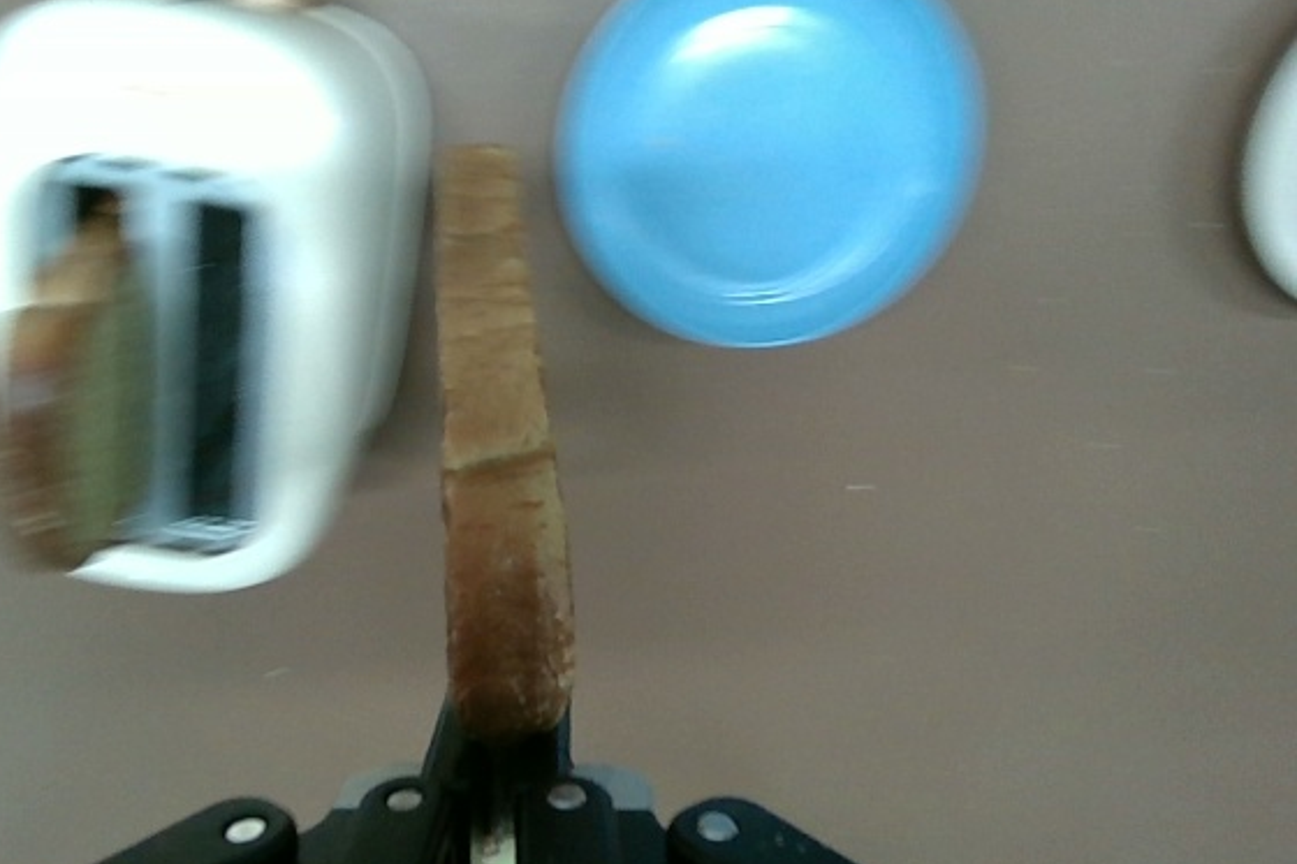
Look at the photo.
<question>Which half of the photo, right or left, would you crop off to get rid of the toaster?</question>
<answer>left</answer>
<question>To get the toaster out of the picture by the longest sideways route, do I slide it right or left?</question>
<answer>right</answer>
